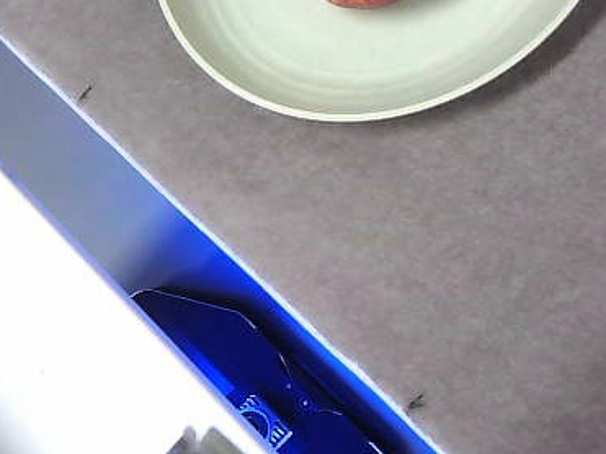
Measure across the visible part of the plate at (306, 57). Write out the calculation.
Physical size: about 16.6 cm
Opposite edges: (169, 21), (561, 21)
Size in the image = 561 - 169 = 392 px
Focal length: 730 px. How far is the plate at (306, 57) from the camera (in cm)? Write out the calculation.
Distance from the camera = focal length * physical size / size in the image = 730 * 16.6 / 392 = 30.9 cm
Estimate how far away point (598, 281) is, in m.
0.295
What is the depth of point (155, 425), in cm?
34.0
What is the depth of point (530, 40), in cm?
29.5
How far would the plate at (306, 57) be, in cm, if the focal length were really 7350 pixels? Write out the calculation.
Distance from the camera = focal length * physical size / size in the image = 7350 * 16.6 / 392 = 311.3 cm
